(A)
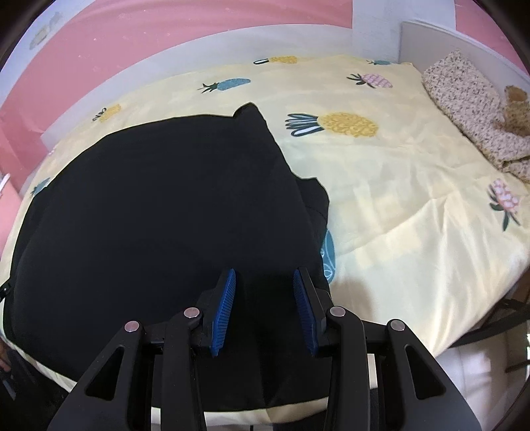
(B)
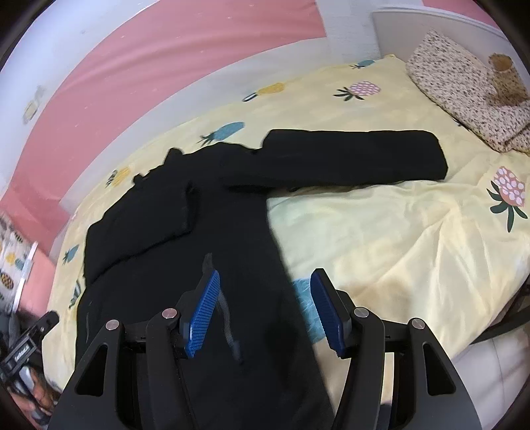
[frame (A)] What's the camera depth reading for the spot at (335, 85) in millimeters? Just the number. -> 456
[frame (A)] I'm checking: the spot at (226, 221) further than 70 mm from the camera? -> Yes.
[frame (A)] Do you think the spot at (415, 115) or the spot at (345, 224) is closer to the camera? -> spot at (345, 224)
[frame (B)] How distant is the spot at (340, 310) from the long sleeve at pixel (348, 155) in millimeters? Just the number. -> 306
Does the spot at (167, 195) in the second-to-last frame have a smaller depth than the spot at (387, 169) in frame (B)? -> Yes.
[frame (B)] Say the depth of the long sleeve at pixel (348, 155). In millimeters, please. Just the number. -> 315
